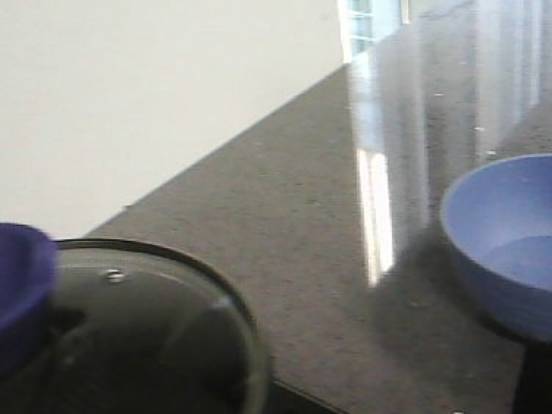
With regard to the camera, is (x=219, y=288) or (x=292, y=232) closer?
(x=219, y=288)

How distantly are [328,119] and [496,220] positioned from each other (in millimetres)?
266

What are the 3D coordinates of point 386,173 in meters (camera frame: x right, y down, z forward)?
(0.094, -0.028, 0.607)

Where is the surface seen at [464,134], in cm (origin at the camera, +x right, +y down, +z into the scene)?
(17.2, -6.6, 64.8)

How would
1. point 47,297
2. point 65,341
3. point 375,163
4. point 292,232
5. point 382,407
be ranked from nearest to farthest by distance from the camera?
point 65,341, point 47,297, point 382,407, point 292,232, point 375,163

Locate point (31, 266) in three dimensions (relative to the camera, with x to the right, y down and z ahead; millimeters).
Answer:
(-74, 18, 226)

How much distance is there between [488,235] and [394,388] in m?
0.125

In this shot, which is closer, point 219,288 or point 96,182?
point 219,288

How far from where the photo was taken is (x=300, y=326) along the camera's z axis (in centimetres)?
46.4

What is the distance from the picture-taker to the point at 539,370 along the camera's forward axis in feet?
0.334

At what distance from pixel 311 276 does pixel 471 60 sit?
39.4 cm

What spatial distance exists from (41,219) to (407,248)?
26.7 cm

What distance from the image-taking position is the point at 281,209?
22.87 inches

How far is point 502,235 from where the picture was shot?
0.475 meters

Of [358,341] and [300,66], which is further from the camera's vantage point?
[300,66]

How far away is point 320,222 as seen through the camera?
22.01 inches

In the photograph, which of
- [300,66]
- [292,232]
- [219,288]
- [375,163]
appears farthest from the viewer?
[300,66]

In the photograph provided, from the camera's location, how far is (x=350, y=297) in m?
0.481

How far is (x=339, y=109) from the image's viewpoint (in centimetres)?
71.6

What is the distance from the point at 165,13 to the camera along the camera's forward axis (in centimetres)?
58.5

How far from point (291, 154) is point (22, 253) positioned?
1.418 ft

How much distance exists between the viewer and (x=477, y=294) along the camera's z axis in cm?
41.3

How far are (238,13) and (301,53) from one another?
0.107 meters
